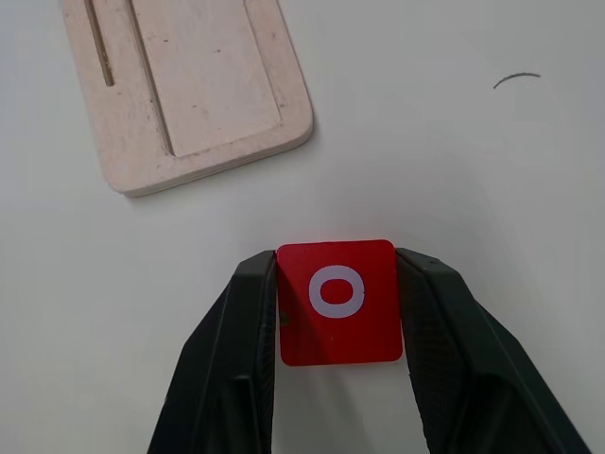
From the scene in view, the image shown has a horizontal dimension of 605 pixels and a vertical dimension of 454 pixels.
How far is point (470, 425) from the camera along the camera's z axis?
6.3cm

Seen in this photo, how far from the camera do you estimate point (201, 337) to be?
0.067m

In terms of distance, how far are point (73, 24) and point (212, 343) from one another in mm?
106

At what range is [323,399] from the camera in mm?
103

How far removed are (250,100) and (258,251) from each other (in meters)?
0.044

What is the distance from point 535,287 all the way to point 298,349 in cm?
7.0

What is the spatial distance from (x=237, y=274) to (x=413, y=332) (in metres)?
0.040

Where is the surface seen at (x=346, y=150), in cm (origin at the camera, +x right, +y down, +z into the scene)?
(1.4, -2.3, 11.1)

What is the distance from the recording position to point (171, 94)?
111 mm

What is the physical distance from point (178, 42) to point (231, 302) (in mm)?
84

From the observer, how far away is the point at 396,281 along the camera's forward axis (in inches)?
3.66

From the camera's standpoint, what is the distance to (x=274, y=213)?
0.360 ft

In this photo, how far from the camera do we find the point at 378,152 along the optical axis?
4.36 inches

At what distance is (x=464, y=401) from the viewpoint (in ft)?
0.201

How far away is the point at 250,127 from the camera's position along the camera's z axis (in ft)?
0.355

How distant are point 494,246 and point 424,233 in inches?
0.81

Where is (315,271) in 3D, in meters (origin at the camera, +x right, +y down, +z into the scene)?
(0.004, 0.011, 0.094)

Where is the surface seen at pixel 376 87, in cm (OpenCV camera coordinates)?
(2.3, -4.1, 11.1)
